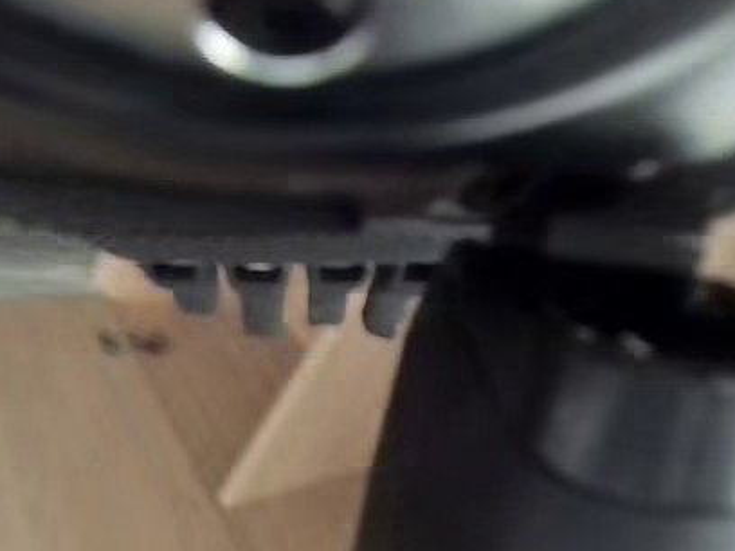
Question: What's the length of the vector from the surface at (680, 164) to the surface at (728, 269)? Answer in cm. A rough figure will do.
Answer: 66 centimeters.

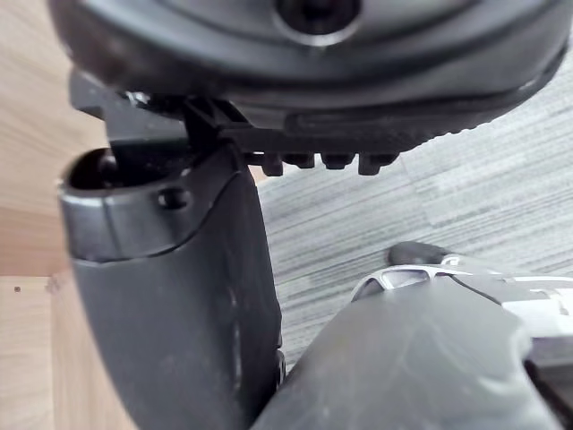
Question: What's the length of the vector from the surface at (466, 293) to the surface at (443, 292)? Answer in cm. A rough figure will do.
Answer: 1 centimeter.

